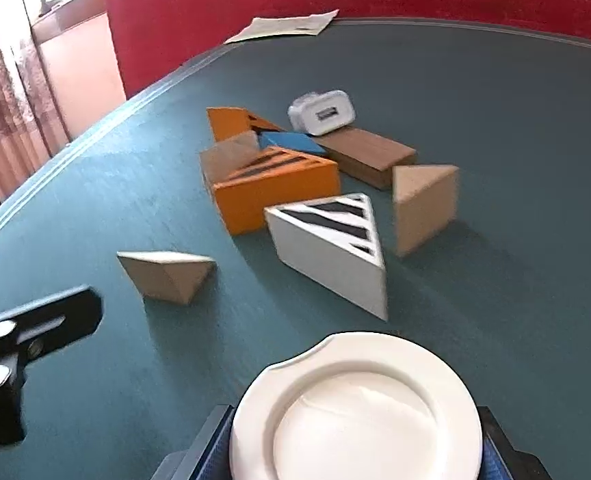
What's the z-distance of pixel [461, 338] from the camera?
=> ~5.5 inches
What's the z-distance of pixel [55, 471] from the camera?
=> ~5.0 inches
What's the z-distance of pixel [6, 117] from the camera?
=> ~69.4 inches
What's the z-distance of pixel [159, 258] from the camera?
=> ~6.7 inches
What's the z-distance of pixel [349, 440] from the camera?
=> ~3.8 inches
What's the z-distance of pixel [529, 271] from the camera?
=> ~6.1 inches
